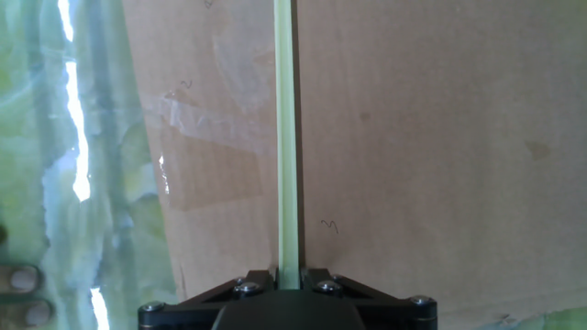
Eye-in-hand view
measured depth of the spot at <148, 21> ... 25.6 cm
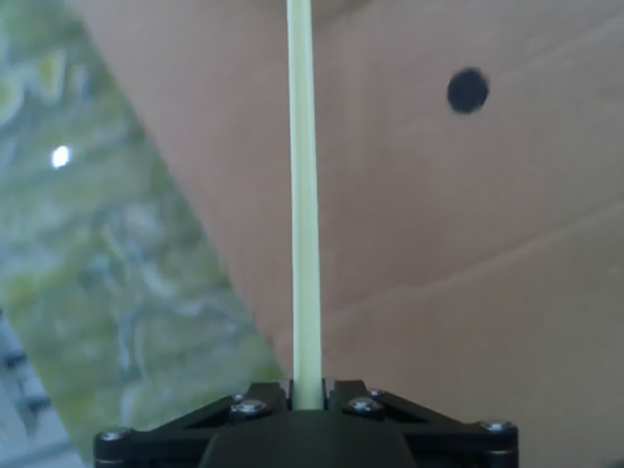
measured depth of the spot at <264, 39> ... 36.5 cm
